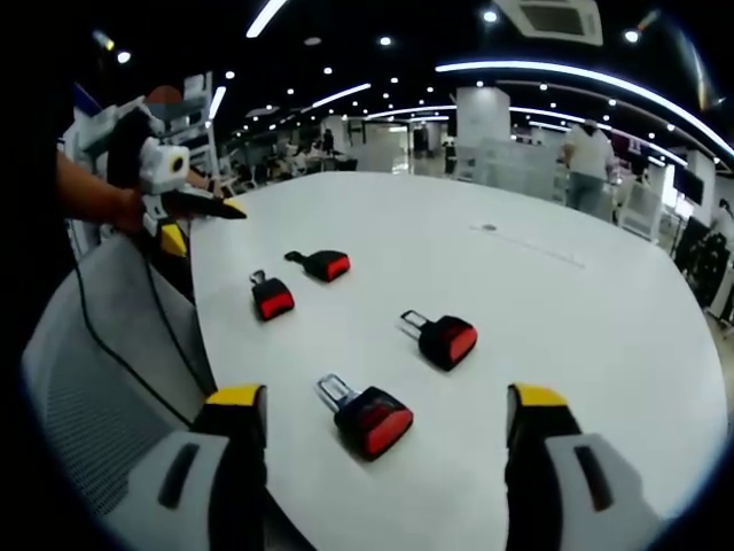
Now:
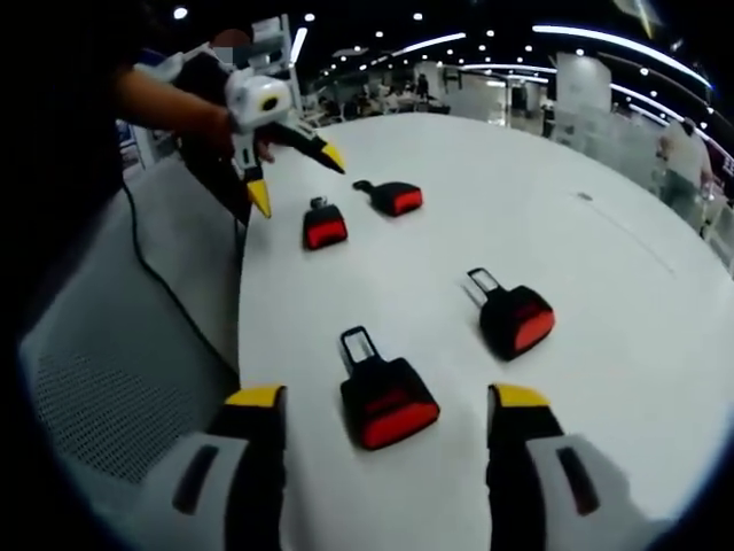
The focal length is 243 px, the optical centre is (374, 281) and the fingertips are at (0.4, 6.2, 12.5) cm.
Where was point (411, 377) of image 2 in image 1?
[384, 395]
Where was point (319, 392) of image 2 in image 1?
[316, 429]
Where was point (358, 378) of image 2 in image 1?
[345, 407]
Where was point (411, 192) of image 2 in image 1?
[339, 258]
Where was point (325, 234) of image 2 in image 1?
[276, 306]
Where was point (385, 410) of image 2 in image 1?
[375, 422]
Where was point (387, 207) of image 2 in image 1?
[321, 274]
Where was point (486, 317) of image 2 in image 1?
[423, 344]
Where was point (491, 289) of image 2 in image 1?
[422, 324]
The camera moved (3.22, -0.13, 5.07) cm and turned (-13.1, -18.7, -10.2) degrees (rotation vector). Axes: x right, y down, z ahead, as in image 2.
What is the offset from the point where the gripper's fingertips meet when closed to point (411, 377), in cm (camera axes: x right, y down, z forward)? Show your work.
In image 1: (384, 395)
Lens distortion: too large to triangulate
Depth ≈ 13.2 cm
Right of the camera ≈ 2.1 cm
Down from the camera ≈ 5.5 cm
From the fingertips = (right, down, depth) − fingertips = (2.1, 5.5, 13.2) − (0.4, 6.2, 12.5) = (1.7, -0.7, 0.7) cm
Between the fingers? maybe
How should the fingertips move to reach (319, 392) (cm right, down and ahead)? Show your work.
In image 1: (316, 429)
Lens distortion: too large to triangulate
Depth ≈ 15.5 cm
Right of the camera ≈ -3.9 cm
Down from the camera ≈ 7.7 cm
From the fingertips = (right, down, depth) − fingertips = (-3.9, 7.7, 15.5) − (0.4, 6.2, 12.5) = (-4.3, 1.5, 3.0) cm
Between the fingers? no
